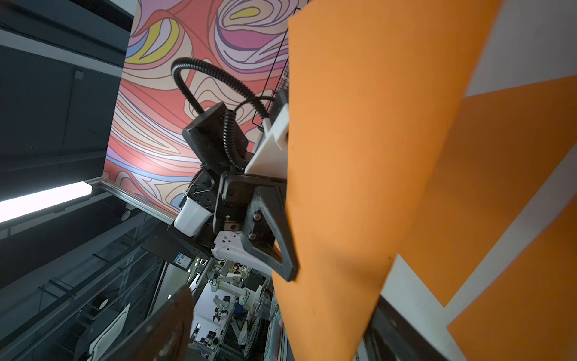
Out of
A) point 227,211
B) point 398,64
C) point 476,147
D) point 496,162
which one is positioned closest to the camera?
point 398,64

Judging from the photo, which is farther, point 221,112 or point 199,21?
point 199,21

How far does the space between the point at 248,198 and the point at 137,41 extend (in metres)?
0.827

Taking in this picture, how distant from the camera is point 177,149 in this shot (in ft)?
2.556

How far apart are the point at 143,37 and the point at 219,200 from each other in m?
0.797

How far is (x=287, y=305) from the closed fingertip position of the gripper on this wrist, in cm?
10.9

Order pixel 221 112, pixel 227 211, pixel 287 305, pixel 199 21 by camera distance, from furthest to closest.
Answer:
pixel 199 21, pixel 221 112, pixel 227 211, pixel 287 305

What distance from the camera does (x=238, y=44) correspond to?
2.238ft

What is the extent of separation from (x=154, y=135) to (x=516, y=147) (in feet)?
3.092

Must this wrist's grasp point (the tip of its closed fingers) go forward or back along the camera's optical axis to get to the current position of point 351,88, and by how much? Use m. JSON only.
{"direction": "back", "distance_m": 0.030}

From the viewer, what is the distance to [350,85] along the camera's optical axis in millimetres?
66

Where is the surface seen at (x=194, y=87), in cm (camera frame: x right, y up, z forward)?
(-30.2, 31.0, 72.5)

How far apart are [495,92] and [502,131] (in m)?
0.088

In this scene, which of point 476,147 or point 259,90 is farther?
point 259,90

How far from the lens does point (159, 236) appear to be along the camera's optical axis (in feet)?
3.013

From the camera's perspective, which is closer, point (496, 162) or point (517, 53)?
point (496, 162)

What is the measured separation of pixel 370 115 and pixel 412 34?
0.020 meters

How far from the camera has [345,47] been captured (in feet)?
0.217

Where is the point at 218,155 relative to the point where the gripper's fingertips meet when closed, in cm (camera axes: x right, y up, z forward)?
(-7.8, 8.0, 16.3)

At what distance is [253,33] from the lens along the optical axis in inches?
26.39

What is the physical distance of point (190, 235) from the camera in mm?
470

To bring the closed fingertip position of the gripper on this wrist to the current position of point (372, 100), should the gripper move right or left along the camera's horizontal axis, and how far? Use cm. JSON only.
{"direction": "right", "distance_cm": 2.7}

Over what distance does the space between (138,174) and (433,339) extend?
3.177ft

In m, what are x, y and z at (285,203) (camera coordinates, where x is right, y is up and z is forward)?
(0.006, -0.020, 0.185)

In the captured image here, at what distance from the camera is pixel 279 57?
670mm

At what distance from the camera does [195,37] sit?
2.254ft

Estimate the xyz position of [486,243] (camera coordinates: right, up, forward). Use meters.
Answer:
(0.255, -0.073, 0.247)
